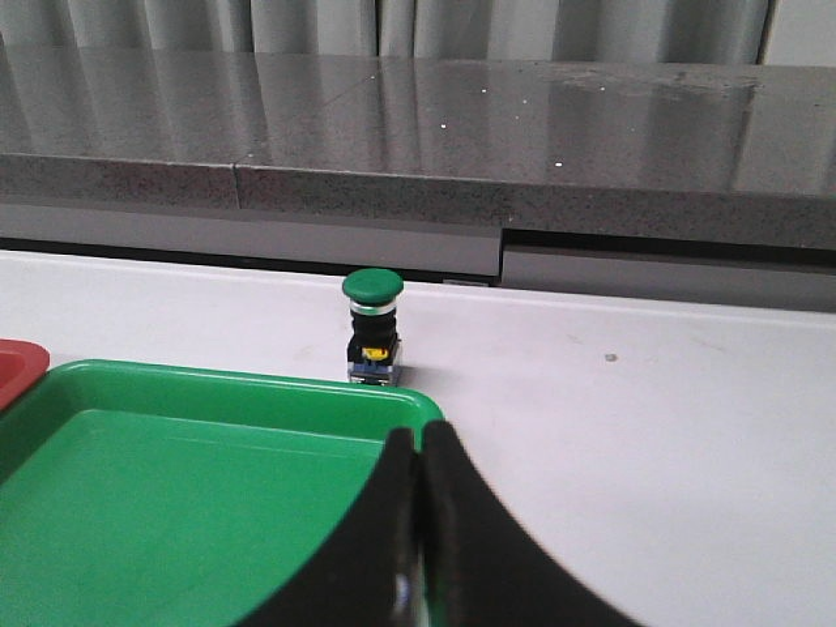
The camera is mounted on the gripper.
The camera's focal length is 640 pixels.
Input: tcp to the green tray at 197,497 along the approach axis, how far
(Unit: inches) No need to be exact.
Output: 7 in
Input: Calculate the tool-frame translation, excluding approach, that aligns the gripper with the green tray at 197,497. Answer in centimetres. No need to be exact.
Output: left: 12 cm, down: 15 cm
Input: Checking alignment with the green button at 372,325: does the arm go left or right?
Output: left
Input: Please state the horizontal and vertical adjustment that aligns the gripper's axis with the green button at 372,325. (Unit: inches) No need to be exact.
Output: left: 1 in, down: 3 in
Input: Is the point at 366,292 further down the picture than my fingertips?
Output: no
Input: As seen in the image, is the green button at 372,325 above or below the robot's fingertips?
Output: above
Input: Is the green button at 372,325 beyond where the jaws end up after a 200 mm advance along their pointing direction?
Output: yes
